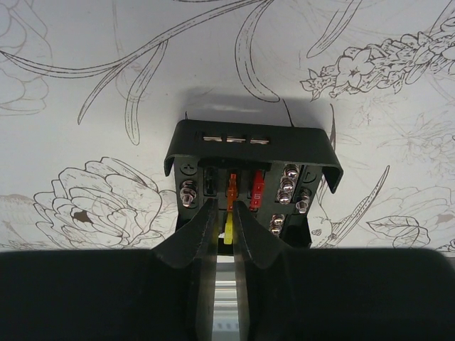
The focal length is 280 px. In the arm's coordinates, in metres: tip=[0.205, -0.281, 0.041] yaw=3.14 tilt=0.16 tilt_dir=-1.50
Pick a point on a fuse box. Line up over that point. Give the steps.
Fuse box: pixel (249, 138)
Where the gripper would land: (217, 190)
Error right in the image ≈ 0.017 m
Error up in the image ≈ 0.029 m
Image right, in the arm's axes = (cos(yaw), sin(yaw)) = (cos(3.14), sin(3.14)) = (-1.000, 0.002)
Image up, in the arm's axes = (-sin(yaw), cos(yaw)) = (-0.002, -1.000)
Move = error right × image right + error up × image up = 0.017 × (-1.000, 0.002) + 0.029 × (-0.002, -1.000) = (-0.017, -0.029) m
Goal = tip + move = (0.205, -0.281) + (-0.017, -0.029) = (0.188, -0.310) m
Distance to move = √((-0.017)² + (-0.029)²) = 0.034 m
Lined up to begin with (within 0.02 m)? 0.034 ≥ 0.02, so no
